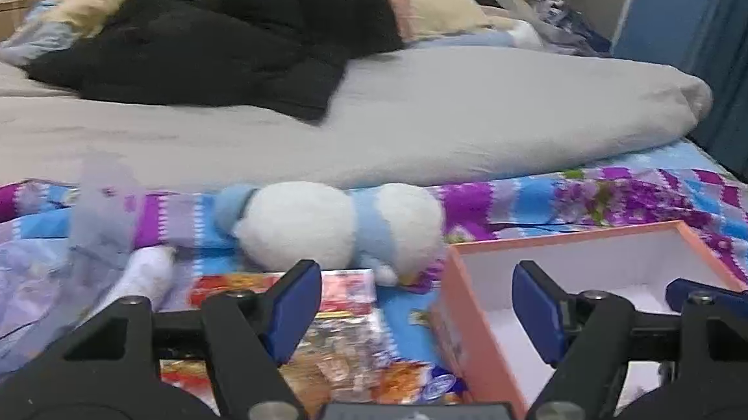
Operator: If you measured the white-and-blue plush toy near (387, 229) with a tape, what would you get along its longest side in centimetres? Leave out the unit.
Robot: 25.2
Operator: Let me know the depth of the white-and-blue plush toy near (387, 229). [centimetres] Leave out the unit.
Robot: 52.4
